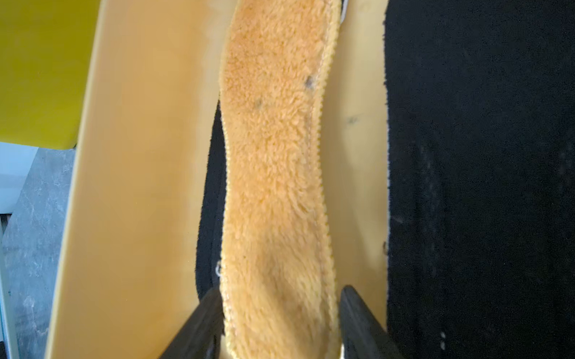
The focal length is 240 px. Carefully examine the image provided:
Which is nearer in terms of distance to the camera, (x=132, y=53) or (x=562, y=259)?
(x=562, y=259)

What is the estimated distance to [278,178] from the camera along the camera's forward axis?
0.111m

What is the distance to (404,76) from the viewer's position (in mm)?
104

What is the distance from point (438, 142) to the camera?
0.097 m

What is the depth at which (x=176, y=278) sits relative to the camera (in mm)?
149

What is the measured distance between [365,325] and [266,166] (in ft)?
0.227

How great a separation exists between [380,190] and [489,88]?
2.04 inches

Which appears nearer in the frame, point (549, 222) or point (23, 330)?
point (549, 222)

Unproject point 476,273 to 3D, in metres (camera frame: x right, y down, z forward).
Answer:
(0.066, 0.030, 0.090)

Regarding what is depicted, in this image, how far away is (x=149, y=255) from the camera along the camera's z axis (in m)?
0.137

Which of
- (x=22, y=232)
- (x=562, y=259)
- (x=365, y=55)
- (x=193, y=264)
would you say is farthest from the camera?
(x=22, y=232)

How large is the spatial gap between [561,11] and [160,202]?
0.187 meters

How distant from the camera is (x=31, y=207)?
336 mm

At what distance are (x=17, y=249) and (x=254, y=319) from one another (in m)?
0.452

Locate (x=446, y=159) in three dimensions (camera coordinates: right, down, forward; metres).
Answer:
(0.060, -0.007, 0.096)

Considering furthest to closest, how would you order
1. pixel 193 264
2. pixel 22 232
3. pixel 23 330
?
pixel 22 232, pixel 23 330, pixel 193 264

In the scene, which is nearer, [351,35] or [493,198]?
[493,198]

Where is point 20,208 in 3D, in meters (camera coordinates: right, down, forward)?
(-0.408, 0.041, 0.356)

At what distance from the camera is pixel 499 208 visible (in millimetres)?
88

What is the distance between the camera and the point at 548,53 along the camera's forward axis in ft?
0.269

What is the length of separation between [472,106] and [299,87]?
6.8cm

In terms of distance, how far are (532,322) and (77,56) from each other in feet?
1.179

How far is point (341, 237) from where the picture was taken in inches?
4.59
